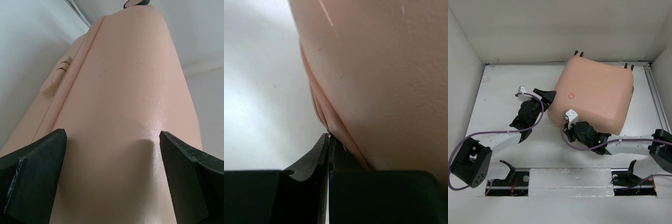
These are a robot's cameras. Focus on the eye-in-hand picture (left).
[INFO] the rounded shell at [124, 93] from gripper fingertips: 3.7 centimetres.
